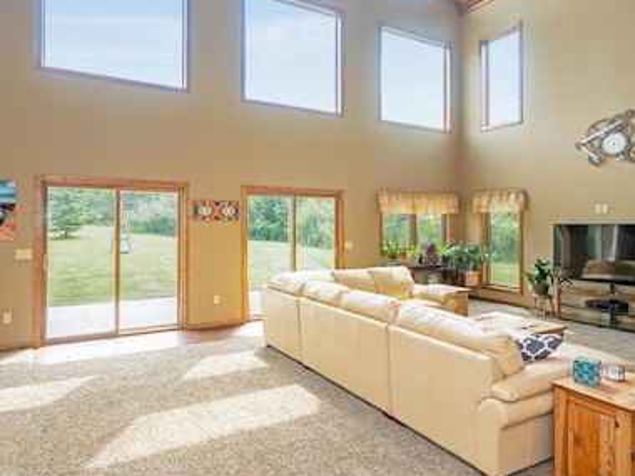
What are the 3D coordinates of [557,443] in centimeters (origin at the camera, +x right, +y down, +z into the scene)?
(137, 117, 284)

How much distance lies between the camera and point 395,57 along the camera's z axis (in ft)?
29.4

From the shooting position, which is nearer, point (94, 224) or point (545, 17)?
point (94, 224)

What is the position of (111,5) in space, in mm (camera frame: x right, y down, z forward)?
(-2917, -3281, 6243)

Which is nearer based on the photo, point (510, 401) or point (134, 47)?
point (510, 401)

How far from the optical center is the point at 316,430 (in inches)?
140

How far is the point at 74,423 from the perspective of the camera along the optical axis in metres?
3.57

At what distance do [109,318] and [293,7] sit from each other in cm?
576

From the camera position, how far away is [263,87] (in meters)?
7.44

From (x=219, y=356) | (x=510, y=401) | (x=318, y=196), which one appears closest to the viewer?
(x=510, y=401)

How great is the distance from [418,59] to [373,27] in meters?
1.33

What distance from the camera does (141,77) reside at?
6380 millimetres

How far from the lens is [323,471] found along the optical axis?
2.97 meters

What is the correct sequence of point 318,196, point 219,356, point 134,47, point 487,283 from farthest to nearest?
point 487,283 > point 318,196 > point 134,47 > point 219,356

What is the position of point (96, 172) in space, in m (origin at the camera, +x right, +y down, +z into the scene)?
(-2.96, -0.88, 6.03)

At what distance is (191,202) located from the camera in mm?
6721

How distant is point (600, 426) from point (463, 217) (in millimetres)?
7500

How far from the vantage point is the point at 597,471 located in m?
2.64

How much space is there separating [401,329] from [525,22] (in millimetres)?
7459

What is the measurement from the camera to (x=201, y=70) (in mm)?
6766

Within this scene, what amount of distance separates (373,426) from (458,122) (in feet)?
25.2

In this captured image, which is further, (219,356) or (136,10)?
(136,10)

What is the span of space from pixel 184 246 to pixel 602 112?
6.79 metres
